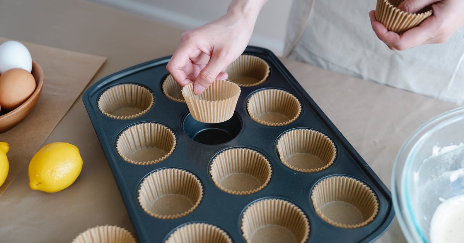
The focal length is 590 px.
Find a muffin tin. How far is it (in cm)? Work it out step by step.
Position in the image: (233, 163)
Edges: (94, 125), (391, 205)
Apparent size = √((391 - 94)² + (205 - 125)²) = 308 px
True size ≈ 33.5 cm
Distance from the camera = focal length × true size / apparent size = 590 × 33.5 / 308 = 64.2 cm
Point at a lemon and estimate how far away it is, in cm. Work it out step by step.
Position in the image: (55, 167)
Edges: (29, 185), (78, 150)
Apparent size = √((78 - 29)² + (185 - 150)²) = 60 px
True size ≈ 6.4 cm
Distance from the camera = focal length × true size / apparent size = 590 × 6.4 / 60 = 62.9 cm
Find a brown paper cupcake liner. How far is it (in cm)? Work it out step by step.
Position in the image: (170, 193)
Edges: (138, 197), (202, 189)
Apparent size = √((202 - 138)² + (197 - 189)²) = 64 px
True size ≈ 7.0 cm
Distance from the camera = focal length × true size / apparent size = 590 × 7.0 / 64 = 64.5 cm
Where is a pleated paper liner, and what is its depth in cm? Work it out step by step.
Position in the image: (345, 202)
Edges: (311, 192), (377, 212)
Apparent size = √((377 - 311)² + (212 - 192)²) = 69 px
True size ≈ 7.3 cm
Distance from the camera = focal length × true size / apparent size = 590 × 7.3 / 69 = 62.4 cm
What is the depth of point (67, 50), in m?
0.85
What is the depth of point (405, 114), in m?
0.76
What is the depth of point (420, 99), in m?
0.79
